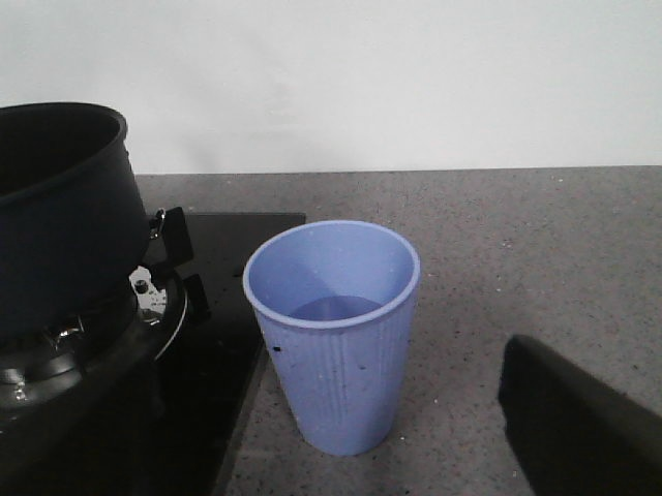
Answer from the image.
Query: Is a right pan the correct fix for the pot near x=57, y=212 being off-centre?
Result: no
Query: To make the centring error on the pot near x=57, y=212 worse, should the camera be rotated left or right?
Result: right
